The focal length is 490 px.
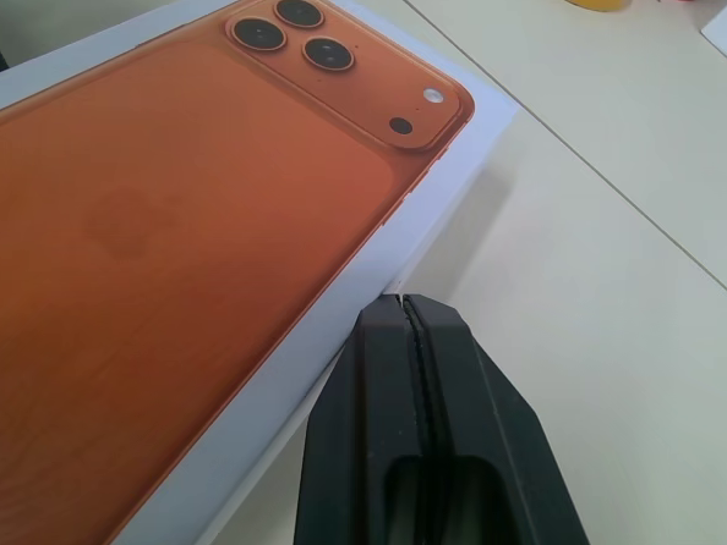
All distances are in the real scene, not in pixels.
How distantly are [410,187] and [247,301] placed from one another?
1.94 inches

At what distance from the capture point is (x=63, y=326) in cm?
8.0

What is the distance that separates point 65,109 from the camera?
0.333 ft

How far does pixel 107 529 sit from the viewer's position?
0.219ft

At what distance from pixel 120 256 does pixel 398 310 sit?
0.173 ft

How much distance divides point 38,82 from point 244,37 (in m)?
0.05

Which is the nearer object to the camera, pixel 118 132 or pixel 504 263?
pixel 118 132

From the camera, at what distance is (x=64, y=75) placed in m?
0.11

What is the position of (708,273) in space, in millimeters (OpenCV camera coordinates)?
(155, 0, 216)

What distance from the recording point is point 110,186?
95 millimetres

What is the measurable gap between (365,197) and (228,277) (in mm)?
37

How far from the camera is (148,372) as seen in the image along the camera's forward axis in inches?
3.16

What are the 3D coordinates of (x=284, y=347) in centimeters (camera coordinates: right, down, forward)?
(-1.4, 1.3, 8.7)

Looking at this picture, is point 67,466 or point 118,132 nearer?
point 67,466

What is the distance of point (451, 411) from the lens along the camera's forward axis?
0.06 metres

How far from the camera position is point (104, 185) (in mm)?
95

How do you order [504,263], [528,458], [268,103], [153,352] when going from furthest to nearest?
1. [504,263]
2. [268,103]
3. [153,352]
4. [528,458]

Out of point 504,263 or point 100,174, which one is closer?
point 100,174

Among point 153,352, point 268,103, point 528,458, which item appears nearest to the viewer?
point 528,458

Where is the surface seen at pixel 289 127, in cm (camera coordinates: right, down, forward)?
(-1.8, -3.5, 11.7)

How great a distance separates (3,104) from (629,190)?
235mm

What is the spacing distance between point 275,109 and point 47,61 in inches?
2.02

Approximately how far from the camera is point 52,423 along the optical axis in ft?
0.24
